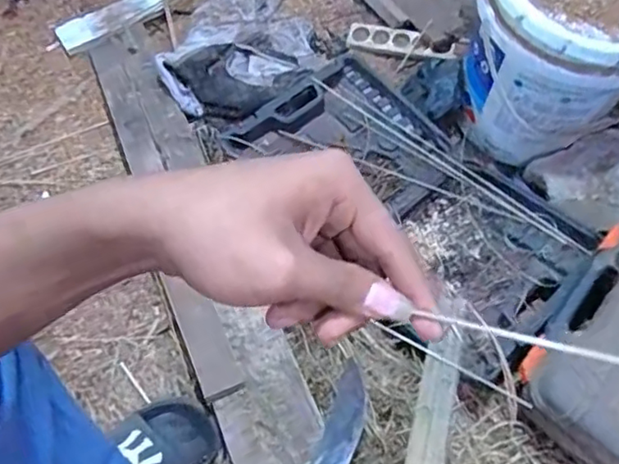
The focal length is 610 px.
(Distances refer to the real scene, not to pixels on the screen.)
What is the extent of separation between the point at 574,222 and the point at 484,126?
0.23 metres

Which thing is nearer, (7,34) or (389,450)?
(389,450)

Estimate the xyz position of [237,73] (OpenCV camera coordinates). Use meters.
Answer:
(-0.132, -0.291, 1.095)

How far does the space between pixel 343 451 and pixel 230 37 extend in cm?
80.7

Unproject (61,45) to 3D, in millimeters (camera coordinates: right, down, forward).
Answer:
(-510, -385, 1244)

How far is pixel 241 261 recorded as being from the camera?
24.9 centimetres

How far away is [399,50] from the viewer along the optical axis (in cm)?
127.0

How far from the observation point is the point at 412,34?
125.5 cm

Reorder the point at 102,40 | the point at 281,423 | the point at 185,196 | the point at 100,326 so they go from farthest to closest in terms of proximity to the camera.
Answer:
the point at 102,40 → the point at 100,326 → the point at 281,423 → the point at 185,196

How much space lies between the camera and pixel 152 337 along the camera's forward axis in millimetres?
885

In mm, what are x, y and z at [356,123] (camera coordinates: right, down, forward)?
(85, -198, 1089)

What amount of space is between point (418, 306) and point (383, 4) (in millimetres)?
1281

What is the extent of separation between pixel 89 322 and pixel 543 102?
30.29 inches

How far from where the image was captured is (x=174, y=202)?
258 millimetres

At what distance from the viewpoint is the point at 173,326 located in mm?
893

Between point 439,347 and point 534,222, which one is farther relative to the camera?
point 534,222

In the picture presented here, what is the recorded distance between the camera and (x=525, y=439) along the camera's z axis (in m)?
0.81

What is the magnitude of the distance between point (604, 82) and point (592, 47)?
74mm

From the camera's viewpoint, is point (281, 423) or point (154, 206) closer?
point (154, 206)

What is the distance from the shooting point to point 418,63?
1244 mm

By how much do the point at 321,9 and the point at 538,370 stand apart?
2.977 ft

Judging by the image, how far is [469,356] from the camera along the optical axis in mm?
828

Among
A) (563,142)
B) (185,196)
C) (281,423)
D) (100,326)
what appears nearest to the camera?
(185,196)
